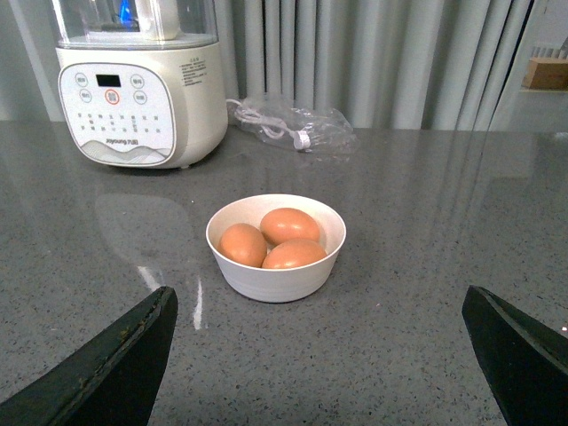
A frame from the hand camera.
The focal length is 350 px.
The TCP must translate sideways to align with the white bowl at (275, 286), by 1.5 cm to the left.
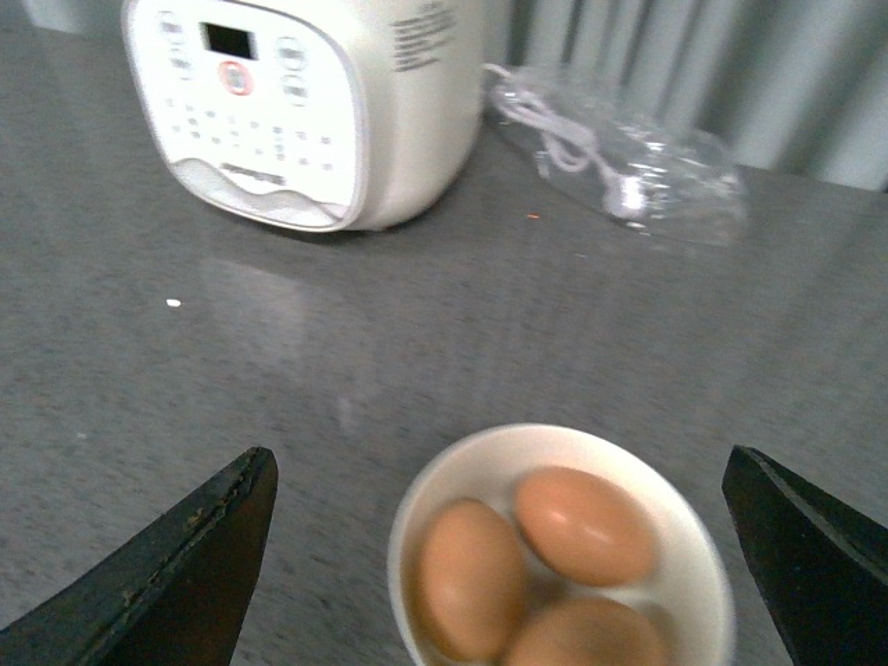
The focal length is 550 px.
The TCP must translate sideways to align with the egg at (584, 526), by 4.6 cm to the right.
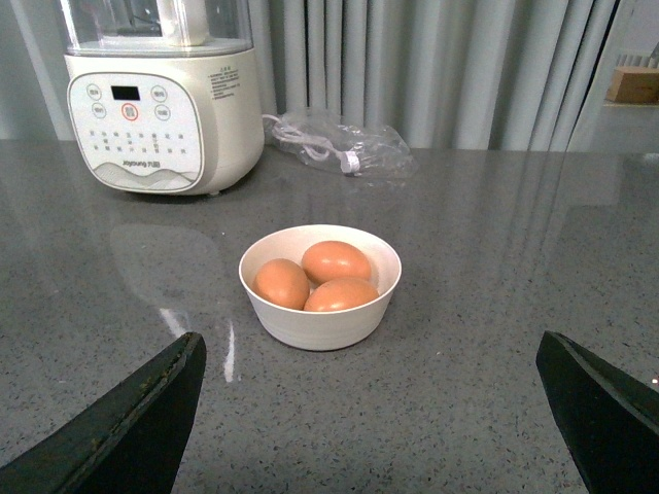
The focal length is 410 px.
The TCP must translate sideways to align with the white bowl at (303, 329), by 2.6 cm to the left.
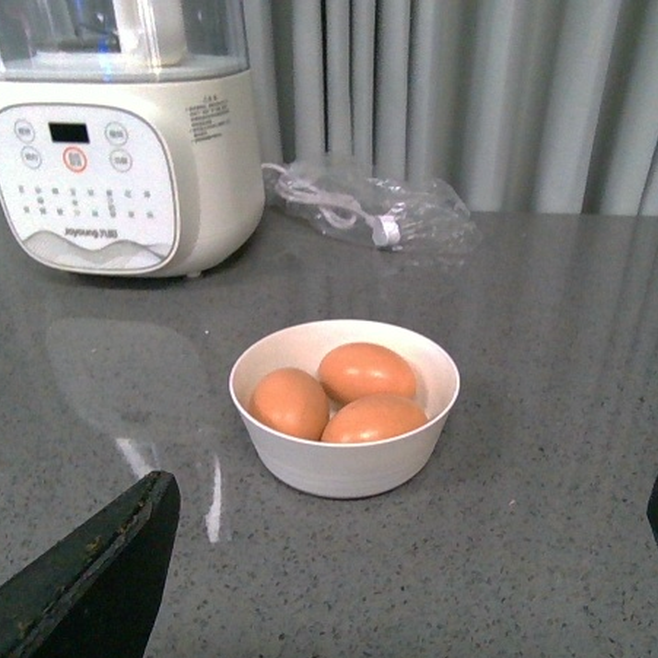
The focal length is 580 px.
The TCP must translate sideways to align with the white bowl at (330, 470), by 2.0 cm to the left.
